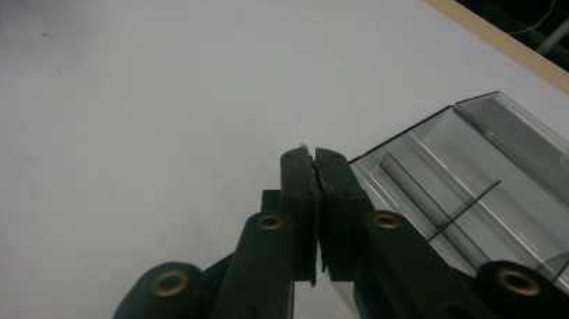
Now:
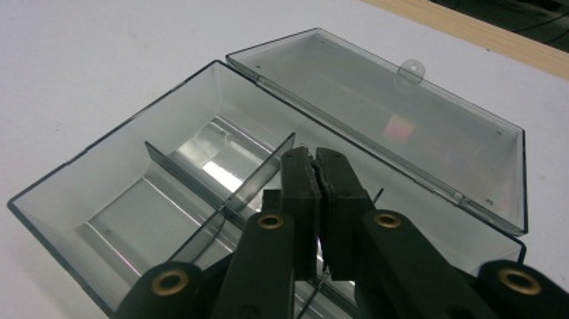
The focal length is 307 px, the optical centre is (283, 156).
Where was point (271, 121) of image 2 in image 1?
[463, 162]
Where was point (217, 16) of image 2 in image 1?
[410, 55]
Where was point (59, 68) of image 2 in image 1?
[294, 68]
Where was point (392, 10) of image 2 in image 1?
[559, 88]
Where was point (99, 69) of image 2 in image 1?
[323, 77]
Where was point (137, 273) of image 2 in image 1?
hidden
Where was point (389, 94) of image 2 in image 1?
[560, 168]
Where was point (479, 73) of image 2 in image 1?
out of view
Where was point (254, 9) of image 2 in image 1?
[440, 57]
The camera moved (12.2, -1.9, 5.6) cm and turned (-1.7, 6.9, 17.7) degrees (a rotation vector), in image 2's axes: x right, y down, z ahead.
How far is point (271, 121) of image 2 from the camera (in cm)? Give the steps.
Match in image 1: (463, 162)
Lens distortion: small
Corrected for the turn = (463, 162) rotated by (1.7, -6.9, -17.7) degrees = (410, 106)
Disparity in x = 410 - 271 = 139 px
Pixels from centre = 410 - 283 = 127 px
Depth = (focal length × move right - pixels from centre × move ahead) / disparity = (307 × 12.2 - 127 × 5.6) / 139 = (3745.4 - 711.2) / 139 = 3034.2 / 139 = 21.8 cm
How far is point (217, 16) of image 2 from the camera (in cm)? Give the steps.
Match in image 1: (410, 55)
Lens distortion: small
Corrected for the turn = (410, 55) rotated by (1.7, -6.9, -17.7) degrees = (334, 21)
Disparity in x = 334 - 217 = 117 px
Pixels from centre = 334 - 283 = 51 px
Depth = (focal length × move right - pixels from centre × move ahead) / disparity = (307 × 12.2 - 51 × 5.6) / 117 = (3745.4 - 285.6) / 117 = 3459.8 / 117 = 29.6 cm
